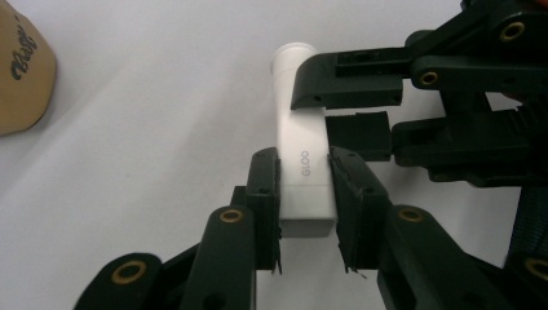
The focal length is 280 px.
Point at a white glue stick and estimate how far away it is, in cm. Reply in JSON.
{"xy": [306, 196], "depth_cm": 8.3}
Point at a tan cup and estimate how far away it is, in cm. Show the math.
Position in the image: (27, 57)
Opposite edges: (27, 20), (27, 127)
Apparent size = 127 - 20 = 107 px
True size ≈ 6.6 cm
Depth = focal length · true size / apparent size = 280 · 6.6 / 107 = 17.3 cm
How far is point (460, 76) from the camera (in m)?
0.089
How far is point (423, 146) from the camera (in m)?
0.127
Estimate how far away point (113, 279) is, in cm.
5.4
